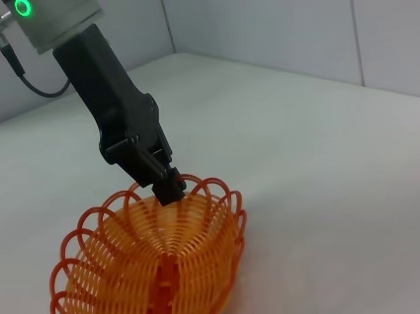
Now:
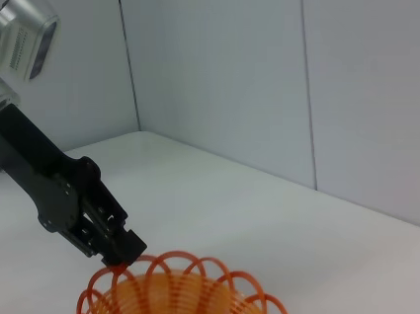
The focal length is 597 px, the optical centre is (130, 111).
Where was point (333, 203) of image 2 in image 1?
[381, 96]
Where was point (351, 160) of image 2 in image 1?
[397, 49]
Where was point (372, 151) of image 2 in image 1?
[419, 36]
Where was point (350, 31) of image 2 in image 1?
out of view
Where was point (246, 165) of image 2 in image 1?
[287, 71]
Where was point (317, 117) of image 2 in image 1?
[359, 9]
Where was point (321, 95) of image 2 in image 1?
out of view
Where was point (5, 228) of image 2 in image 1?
[54, 157]
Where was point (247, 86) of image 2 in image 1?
out of view
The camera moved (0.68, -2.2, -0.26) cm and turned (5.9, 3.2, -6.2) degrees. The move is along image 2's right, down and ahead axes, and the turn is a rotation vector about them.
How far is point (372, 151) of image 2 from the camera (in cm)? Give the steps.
In image 1: (419, 36)
Lens distortion: too large to triangulate
Depth by eye ≈ 58.7 cm
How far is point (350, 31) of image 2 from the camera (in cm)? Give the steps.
In image 1: out of view, so can't triangulate
Depth by eye ≈ 56.9 cm
